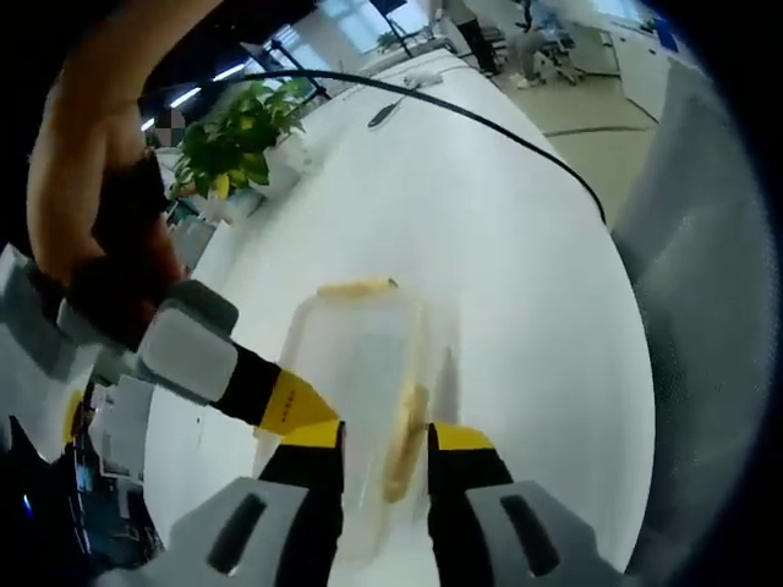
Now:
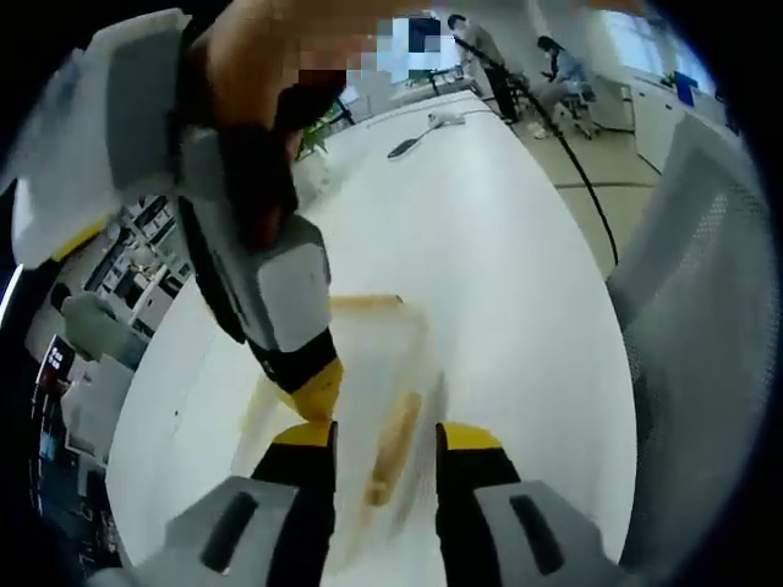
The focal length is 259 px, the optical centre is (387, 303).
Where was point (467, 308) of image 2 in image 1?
[466, 284]
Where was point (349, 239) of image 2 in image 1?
[336, 220]
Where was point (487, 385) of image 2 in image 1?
[494, 368]
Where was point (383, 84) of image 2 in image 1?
[354, 56]
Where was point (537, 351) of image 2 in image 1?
[544, 327]
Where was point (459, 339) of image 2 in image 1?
[460, 319]
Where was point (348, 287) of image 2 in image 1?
[341, 273]
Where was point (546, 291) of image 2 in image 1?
[549, 259]
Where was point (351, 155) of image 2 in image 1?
[330, 131]
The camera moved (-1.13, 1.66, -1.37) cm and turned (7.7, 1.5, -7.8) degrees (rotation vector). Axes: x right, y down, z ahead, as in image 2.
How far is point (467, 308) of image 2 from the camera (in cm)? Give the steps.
In image 1: (466, 284)
Lens distortion: small
Corrected for the turn = (466, 284) rotated by (-7.7, -1.5, 7.8) degrees = (458, 329)
Parallax in y = 329 - 308 = 21 px
Pixels from centre = 329 - 303 = 26 px
Depth = (focal length * move down - pixels from centre * move ahead) / parallax = (259 * 1.66 - 26 * (-1.37)) / 21 = (429.94 - (-35.62)) / 21 = 465.56 / 21 = 22.2 cm
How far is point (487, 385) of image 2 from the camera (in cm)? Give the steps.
In image 1: (494, 368)
Lens distortion: too large to triangulate
Depth by eye ~ 17.6 cm
